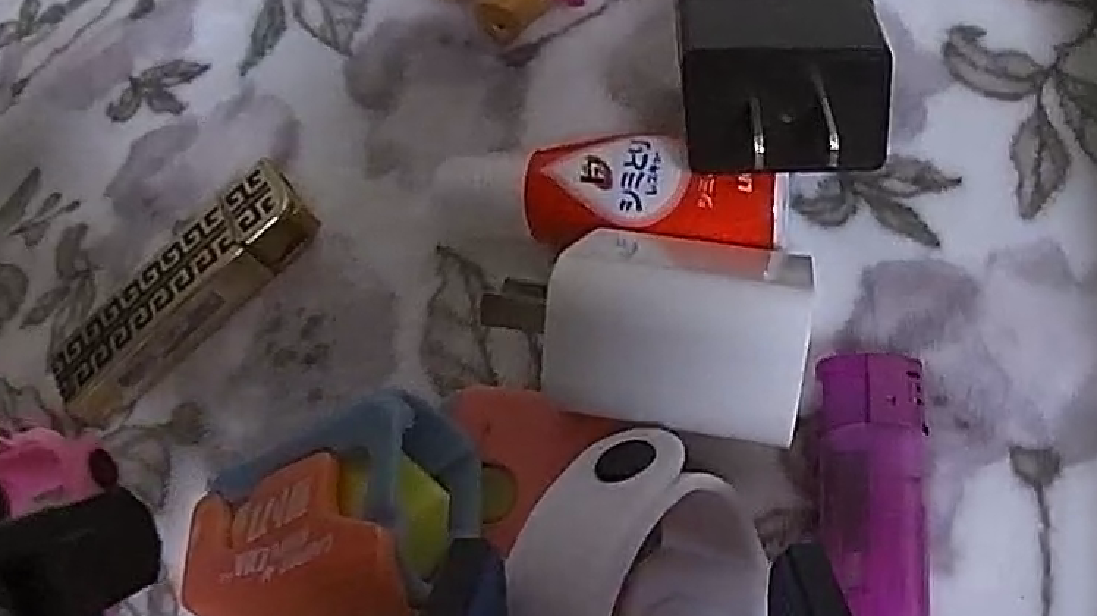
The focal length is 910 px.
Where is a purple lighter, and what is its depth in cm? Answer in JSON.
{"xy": [868, 436], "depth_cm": 15.5}
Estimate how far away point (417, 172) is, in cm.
21.0
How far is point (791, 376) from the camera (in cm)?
13.6
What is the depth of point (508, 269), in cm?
19.5
